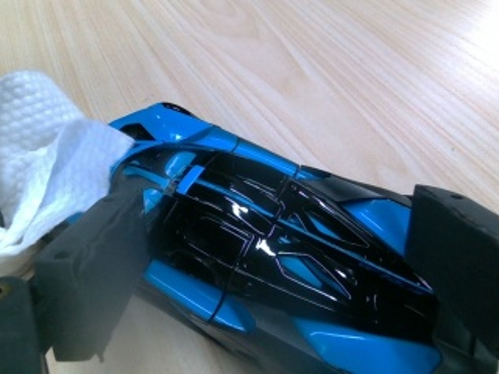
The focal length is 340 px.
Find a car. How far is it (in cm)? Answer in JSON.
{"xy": [276, 268], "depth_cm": 9.2}
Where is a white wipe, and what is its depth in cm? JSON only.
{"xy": [42, 151], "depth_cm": 11.6}
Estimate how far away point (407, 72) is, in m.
0.192
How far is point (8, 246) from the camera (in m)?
0.101
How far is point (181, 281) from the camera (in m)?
0.097
